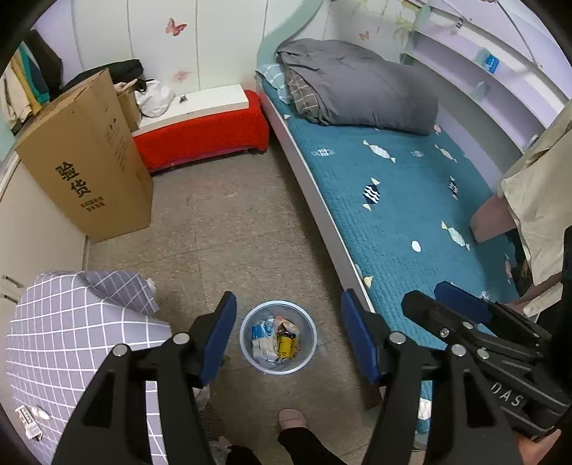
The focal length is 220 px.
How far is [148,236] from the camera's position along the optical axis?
3.396ft

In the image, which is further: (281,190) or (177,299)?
(281,190)

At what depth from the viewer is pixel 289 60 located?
0.922 m

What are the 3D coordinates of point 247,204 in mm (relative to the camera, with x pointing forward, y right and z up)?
(1193, -209, 153)

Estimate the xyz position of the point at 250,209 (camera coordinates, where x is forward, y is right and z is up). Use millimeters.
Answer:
(1177, -192, 122)

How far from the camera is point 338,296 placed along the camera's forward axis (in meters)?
0.982

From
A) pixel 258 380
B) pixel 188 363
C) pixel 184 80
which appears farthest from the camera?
pixel 184 80

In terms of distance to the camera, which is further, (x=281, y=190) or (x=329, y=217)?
(x=281, y=190)

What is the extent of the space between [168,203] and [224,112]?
23.94 inches

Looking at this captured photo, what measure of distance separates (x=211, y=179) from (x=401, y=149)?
1076 millimetres

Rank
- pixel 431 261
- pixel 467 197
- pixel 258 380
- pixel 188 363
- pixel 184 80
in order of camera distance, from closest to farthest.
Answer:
1. pixel 188 363
2. pixel 431 261
3. pixel 258 380
4. pixel 467 197
5. pixel 184 80

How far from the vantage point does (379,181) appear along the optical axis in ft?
2.599

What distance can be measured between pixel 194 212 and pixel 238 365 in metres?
0.813

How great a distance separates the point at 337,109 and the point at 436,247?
0.695 m

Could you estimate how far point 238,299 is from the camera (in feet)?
3.063

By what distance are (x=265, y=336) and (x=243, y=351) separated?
187 mm

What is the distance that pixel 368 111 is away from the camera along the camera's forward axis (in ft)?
2.858

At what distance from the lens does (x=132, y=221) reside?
979 mm

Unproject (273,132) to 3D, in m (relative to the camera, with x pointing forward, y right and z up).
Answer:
(1.408, -0.088, 0.687)

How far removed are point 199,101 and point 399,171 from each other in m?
1.128

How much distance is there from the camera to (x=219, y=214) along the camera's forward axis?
1143 mm

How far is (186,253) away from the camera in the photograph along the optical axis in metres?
1.015

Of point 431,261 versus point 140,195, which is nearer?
point 431,261
